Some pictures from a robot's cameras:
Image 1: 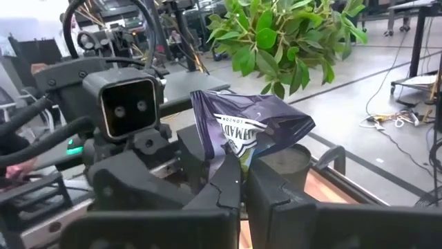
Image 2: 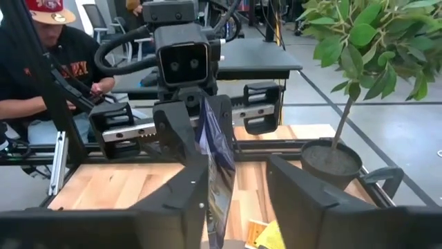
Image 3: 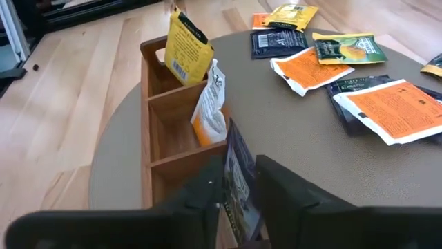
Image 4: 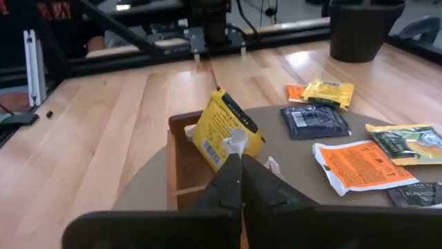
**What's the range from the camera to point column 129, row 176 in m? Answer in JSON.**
{"estimate_m": 0.26}

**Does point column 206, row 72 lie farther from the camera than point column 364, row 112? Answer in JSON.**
{"estimate": true}

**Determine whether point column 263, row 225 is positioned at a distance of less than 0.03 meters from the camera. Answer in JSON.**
{"estimate": false}

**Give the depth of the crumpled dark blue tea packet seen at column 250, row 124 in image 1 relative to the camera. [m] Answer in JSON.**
{"estimate_m": 0.10}

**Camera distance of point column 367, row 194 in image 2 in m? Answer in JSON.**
{"estimate_m": 0.50}

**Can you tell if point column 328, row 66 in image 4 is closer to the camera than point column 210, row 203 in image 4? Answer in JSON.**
{"estimate": false}

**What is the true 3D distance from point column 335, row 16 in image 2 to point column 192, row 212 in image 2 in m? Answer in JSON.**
{"estimate_m": 0.35}

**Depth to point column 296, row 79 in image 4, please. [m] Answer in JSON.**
{"estimate_m": 0.40}

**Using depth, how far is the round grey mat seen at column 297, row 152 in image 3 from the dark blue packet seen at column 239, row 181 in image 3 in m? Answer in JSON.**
{"estimate_m": 0.11}

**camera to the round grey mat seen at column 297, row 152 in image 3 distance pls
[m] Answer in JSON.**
{"estimate_m": 0.21}

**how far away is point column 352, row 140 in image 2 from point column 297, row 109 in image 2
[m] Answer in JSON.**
{"estimate_m": 0.74}

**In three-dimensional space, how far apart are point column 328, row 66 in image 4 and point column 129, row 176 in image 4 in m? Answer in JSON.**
{"estimate_m": 0.39}

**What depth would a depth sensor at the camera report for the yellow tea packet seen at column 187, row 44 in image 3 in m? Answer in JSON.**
{"estimate_m": 0.23}

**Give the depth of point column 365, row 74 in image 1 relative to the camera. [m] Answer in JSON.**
{"estimate_m": 3.40}

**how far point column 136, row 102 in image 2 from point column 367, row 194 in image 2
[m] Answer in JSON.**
{"estimate_m": 0.92}

